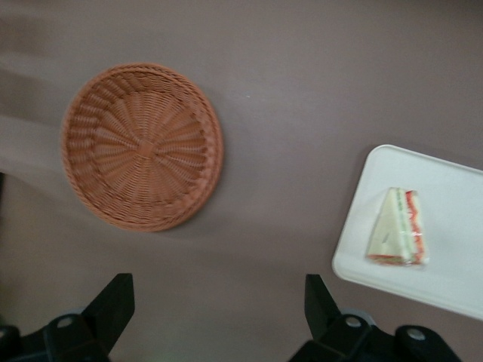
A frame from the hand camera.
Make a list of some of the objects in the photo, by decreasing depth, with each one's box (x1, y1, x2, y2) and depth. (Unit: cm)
brown wicker basket: [61, 63, 223, 232], 54.9 cm
white tray: [333, 145, 483, 320], 53.6 cm

